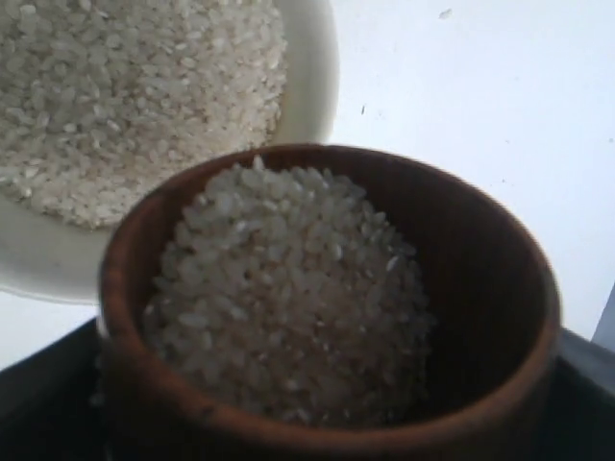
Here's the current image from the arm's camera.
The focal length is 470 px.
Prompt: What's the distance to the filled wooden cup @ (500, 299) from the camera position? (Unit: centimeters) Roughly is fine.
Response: 10 centimeters

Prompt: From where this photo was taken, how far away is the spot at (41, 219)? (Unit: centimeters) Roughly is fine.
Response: 15 centimeters

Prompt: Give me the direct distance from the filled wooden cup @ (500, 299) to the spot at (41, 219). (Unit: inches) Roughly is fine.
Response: 5 inches

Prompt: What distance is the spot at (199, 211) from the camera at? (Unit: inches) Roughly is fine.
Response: 4 inches

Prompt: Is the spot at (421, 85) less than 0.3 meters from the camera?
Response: Yes

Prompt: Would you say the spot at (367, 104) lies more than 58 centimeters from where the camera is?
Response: No

